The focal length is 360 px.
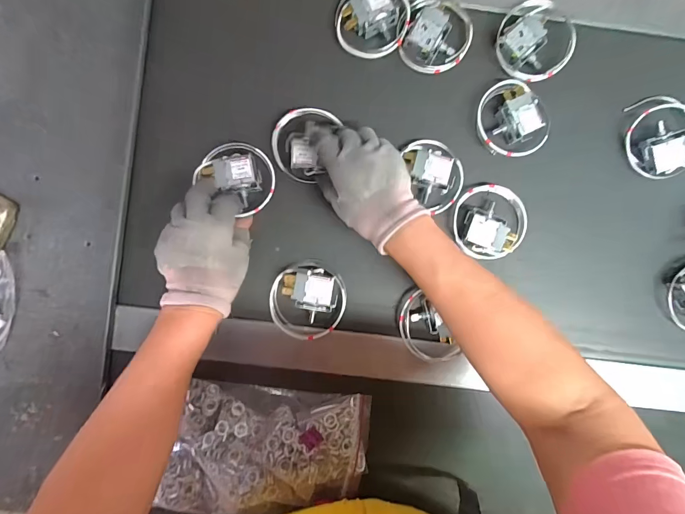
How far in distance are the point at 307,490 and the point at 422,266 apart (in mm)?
277

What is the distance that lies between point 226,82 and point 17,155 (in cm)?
25.5

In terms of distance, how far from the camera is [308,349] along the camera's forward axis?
42.8cm

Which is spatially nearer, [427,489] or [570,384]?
[570,384]

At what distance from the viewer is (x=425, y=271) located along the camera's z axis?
31.5 cm

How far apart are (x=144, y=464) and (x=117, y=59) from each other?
40.3 centimetres

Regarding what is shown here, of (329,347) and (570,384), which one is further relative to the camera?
(329,347)

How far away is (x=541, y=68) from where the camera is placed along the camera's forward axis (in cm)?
40.5

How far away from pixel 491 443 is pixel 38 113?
2.046 ft

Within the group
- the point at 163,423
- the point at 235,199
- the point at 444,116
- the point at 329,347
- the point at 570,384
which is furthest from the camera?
the point at 444,116

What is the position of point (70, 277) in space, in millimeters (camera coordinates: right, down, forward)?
(-291, 21, 407)

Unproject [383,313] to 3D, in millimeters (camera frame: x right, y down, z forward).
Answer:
(54, 72, 470)

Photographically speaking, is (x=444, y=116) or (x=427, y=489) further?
(x=444, y=116)

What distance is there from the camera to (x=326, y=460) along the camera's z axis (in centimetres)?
39.7

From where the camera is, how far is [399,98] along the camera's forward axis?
1.749 ft

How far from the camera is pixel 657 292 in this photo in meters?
0.42

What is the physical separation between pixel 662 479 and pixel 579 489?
0.04 metres

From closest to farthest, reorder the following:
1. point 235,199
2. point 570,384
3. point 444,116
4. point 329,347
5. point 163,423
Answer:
point 570,384 → point 163,423 → point 235,199 → point 329,347 → point 444,116

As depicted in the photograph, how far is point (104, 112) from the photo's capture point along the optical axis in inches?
16.05

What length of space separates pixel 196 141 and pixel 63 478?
398 mm

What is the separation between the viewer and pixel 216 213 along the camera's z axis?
36.2cm

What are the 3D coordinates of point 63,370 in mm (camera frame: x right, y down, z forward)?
(-299, 121, 412)

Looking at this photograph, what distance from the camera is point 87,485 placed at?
269mm
